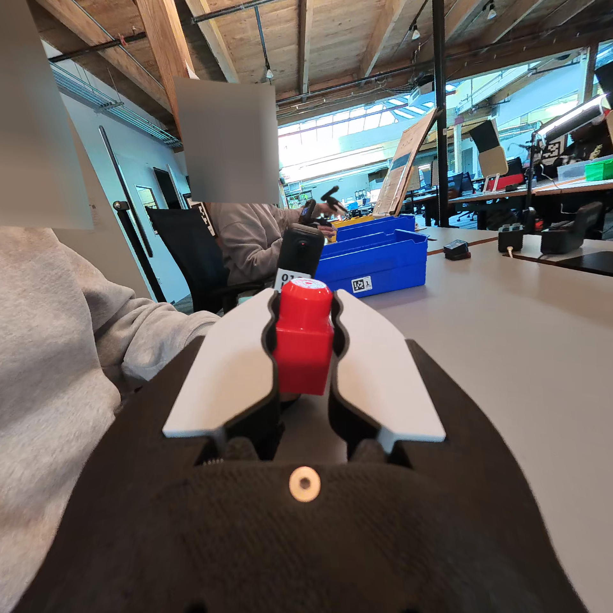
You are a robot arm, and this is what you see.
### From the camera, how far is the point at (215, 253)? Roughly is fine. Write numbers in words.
One hundred forty-two centimetres.

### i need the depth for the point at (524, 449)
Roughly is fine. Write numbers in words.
Nineteen centimetres.

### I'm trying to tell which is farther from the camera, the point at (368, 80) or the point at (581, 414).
The point at (368, 80).

